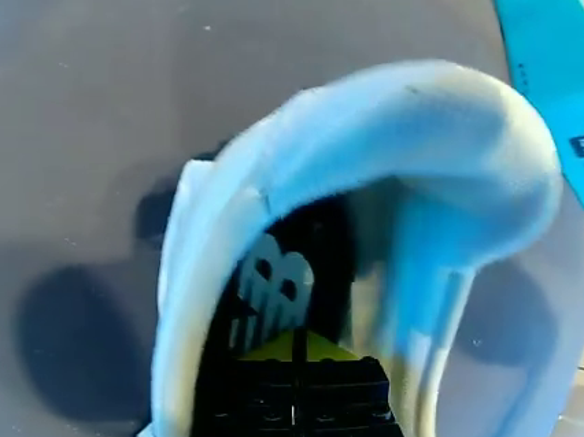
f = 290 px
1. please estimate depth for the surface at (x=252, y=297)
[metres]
That's 0.098 m.
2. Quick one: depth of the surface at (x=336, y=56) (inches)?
Maybe 6.1 in.
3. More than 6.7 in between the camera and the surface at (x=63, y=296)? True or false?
False.
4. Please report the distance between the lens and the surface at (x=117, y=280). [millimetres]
It's about 114 mm away.
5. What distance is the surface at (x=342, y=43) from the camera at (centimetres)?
Around 15.8 cm.
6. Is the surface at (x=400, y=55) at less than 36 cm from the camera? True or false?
True.
